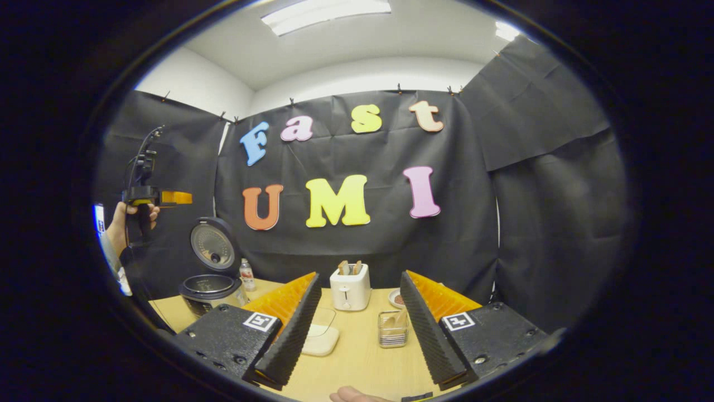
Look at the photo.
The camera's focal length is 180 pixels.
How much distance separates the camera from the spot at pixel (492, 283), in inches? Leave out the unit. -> 29.4
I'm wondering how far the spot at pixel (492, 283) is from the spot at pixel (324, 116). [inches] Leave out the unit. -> 63.7
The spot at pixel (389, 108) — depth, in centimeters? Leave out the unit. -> 101.5
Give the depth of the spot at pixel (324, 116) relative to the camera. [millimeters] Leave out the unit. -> 1057
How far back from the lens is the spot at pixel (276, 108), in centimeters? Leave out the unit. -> 112.0
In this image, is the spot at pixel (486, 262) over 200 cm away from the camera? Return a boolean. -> False
